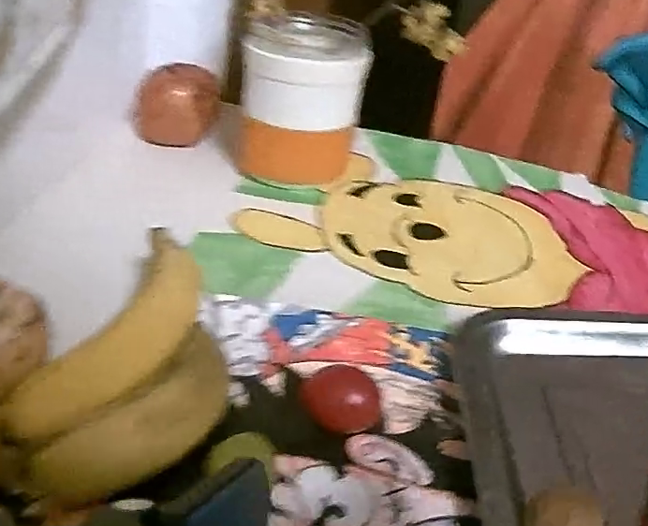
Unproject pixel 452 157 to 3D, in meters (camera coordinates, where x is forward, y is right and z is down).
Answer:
(0.532, 0.099, -0.083)

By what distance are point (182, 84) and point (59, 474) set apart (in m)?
0.335

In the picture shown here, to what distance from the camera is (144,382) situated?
0.254m

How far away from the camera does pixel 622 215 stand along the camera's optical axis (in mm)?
503

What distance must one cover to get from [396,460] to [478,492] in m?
0.042

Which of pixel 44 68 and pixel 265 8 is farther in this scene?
pixel 265 8

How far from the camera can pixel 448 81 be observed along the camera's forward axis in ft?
2.445

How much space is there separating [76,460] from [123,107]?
0.363 metres

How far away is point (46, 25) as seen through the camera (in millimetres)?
348

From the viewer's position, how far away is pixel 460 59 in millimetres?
731

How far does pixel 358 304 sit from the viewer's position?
14.29 inches

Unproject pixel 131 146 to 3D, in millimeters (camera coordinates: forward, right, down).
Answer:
(502, -146, -87)

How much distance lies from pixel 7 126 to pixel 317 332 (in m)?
0.226

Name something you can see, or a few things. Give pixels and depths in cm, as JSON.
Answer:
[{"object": "small tan fruit", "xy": [565, 521], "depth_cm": 22.1}, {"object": "red fruit", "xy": [342, 397], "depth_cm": 27.2}, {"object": "steel tray", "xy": [639, 349], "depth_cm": 33.3}, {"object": "orange-and-white jar", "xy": [301, 100], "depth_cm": 44.0}, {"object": "apple", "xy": [174, 103], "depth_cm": 48.6}]

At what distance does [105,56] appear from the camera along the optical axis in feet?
1.562

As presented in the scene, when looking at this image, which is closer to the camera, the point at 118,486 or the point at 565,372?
the point at 118,486

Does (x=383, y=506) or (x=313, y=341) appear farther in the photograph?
(x=313, y=341)

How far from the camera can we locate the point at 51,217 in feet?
1.318
